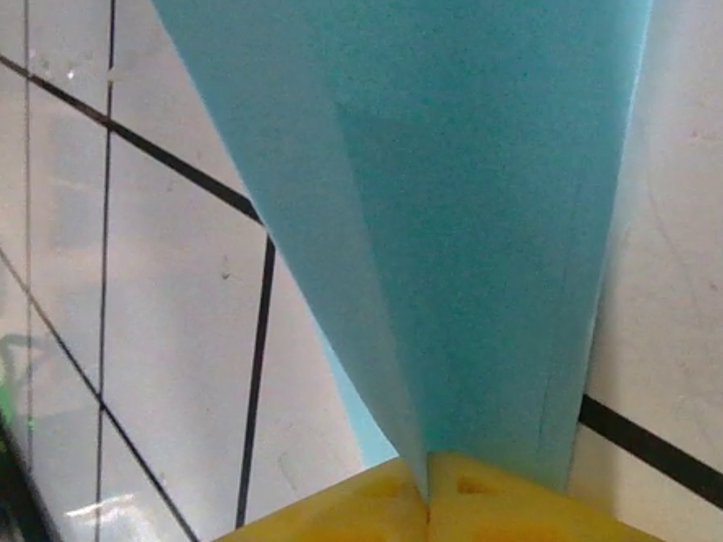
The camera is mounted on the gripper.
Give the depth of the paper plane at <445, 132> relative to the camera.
9.3 centimeters
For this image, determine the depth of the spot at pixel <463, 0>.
8.7 centimeters
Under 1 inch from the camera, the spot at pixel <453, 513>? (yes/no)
no
